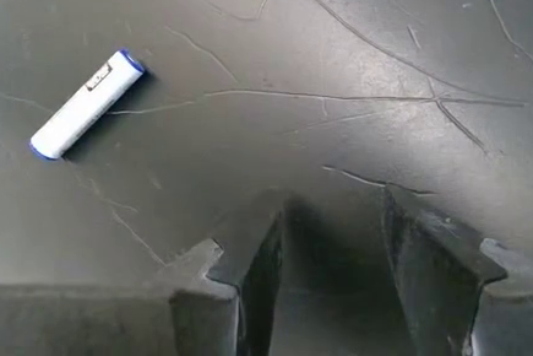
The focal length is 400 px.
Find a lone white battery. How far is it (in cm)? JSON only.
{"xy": [86, 104], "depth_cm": 12.6}
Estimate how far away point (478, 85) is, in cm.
11.4
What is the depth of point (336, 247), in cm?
11.5
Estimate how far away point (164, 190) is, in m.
0.128
